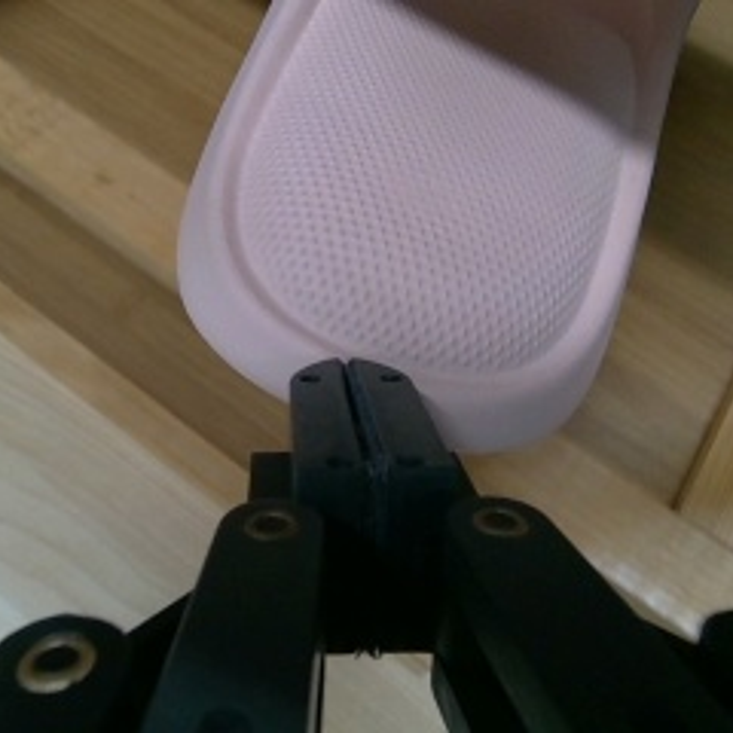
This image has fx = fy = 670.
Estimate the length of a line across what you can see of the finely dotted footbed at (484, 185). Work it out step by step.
Physical size ≈ 7.5 cm
Edges: (254, 130), (610, 215)
Size in pixels = √((610 - 254)² + (215 - 130)²) = 366 px
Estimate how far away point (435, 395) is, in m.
0.101
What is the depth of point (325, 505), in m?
0.077
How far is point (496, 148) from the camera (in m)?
0.122
